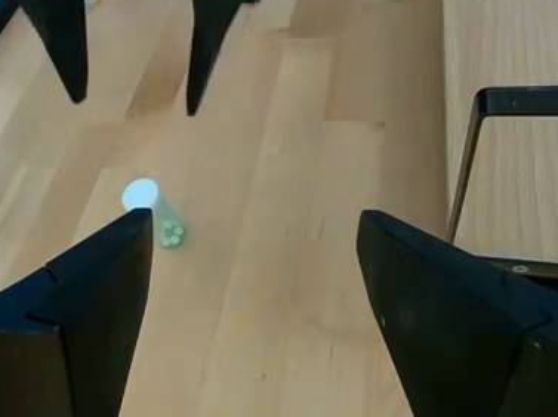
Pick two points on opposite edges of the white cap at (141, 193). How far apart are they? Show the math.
True span ~ 2.7 cm
Edges: (121, 196), (159, 191)
Span in pixels = sqrt((159 - 121)**2 + (196 - 191)**2) = 38 px
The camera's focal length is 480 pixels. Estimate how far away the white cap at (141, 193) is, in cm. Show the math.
Distance = focal length * true span / span in pixels = 480 * 2.7 / 38 = 34.1 cm
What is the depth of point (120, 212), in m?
0.399
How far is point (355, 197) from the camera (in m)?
0.347
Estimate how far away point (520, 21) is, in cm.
34.1
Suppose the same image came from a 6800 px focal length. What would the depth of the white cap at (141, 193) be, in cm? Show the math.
Distance = focal length * true span / span in pixels = 6800 * 2.7 / 38 = 483.2 cm
